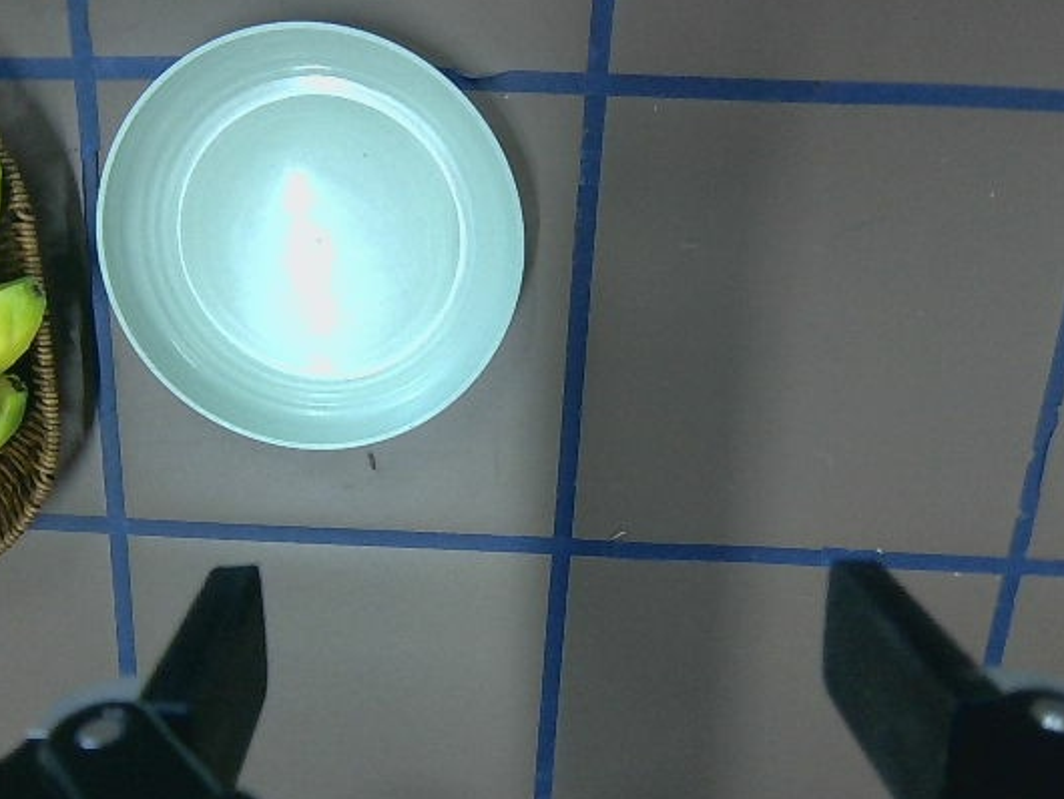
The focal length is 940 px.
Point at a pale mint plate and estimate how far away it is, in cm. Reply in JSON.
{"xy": [310, 211], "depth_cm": 44.7}
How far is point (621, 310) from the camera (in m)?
0.462
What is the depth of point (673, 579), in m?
0.506
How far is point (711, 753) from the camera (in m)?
0.538
